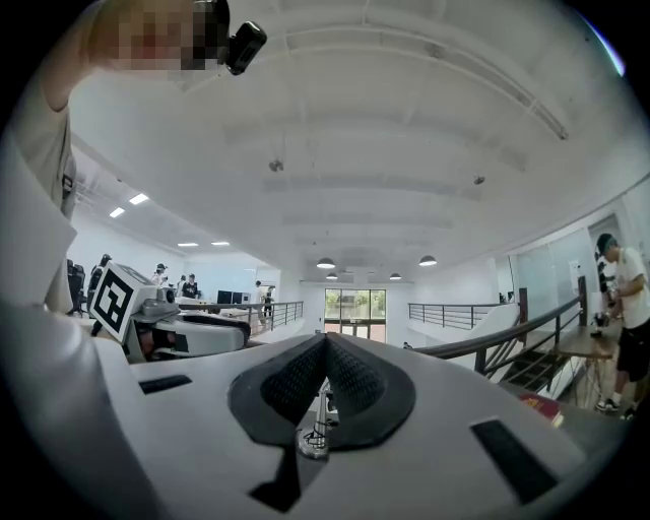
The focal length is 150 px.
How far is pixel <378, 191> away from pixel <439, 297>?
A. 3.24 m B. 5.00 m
B.
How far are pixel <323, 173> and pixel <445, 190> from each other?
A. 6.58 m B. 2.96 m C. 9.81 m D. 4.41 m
B.
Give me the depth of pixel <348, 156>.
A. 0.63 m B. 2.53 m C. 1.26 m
B.
